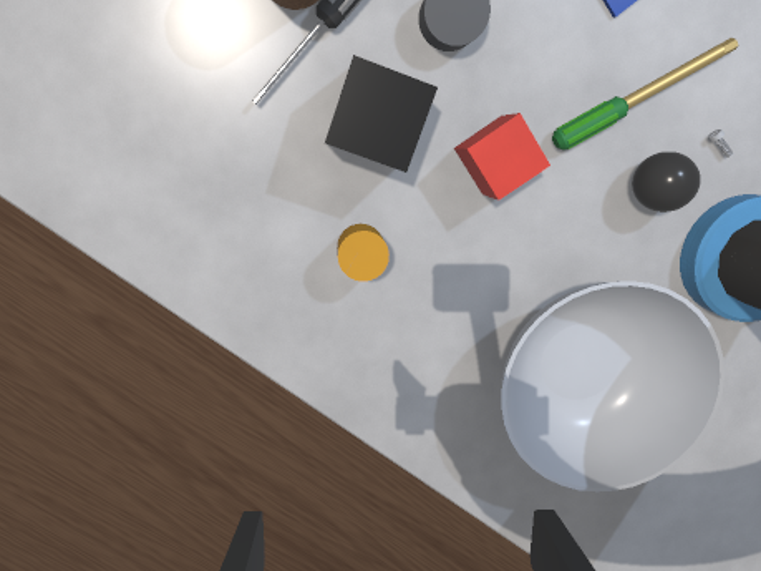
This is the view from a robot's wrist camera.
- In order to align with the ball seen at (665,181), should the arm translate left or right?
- Relative to the gripper, the ball seen at (665,181) is on the right.
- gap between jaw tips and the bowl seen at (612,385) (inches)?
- Right now, the bowl seen at (612,385) is 13.7 in from the gripper tips.
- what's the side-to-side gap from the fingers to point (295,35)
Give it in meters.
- In the left-right direction, point (295,35) is displaced from the claw by 0.046 m left.
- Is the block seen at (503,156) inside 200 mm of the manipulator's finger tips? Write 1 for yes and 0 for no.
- 0
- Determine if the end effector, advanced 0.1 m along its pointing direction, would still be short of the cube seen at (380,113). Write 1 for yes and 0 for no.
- 1
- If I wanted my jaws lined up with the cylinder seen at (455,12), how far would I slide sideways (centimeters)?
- Lining my fingers up with the cylinder seen at (455,12) takes a sideways move of 5.3 cm right.
